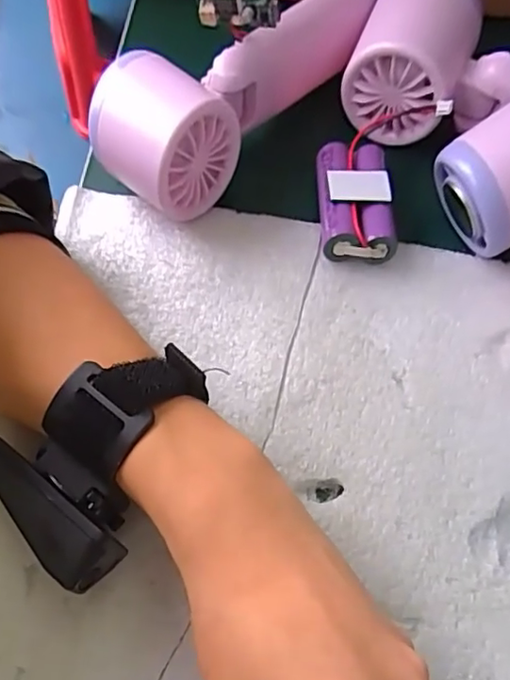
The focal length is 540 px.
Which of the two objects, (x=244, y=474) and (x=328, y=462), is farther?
(x=328, y=462)

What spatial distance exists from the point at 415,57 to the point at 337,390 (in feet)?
0.521

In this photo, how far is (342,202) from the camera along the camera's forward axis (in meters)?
0.301

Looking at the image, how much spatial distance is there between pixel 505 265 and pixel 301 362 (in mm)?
120

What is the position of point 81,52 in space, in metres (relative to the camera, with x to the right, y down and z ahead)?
(-0.362, -0.543, 1.302)

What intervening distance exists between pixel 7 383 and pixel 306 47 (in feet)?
0.762

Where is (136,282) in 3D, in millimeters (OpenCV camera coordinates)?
(-62, -23, 295)

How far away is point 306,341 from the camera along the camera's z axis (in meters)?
0.281

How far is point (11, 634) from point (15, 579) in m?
0.024

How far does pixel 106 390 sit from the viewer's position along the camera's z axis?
0.643 feet

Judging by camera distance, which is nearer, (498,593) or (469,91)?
(498,593)

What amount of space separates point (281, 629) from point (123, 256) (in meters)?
0.214

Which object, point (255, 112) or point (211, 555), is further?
point (255, 112)

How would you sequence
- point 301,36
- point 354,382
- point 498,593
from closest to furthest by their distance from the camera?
point 498,593 → point 354,382 → point 301,36

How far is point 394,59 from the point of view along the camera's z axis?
0.317 metres

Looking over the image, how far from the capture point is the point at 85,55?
1.299 metres

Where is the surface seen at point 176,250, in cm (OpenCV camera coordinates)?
(-4.2, -3.9, 30.4)

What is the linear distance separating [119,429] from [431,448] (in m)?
0.151

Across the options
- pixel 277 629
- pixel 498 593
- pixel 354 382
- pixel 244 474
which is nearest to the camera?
pixel 277 629

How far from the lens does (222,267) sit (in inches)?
11.83

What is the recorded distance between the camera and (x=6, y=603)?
214 millimetres

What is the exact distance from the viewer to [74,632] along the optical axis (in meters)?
0.211

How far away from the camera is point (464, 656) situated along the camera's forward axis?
8.41 inches
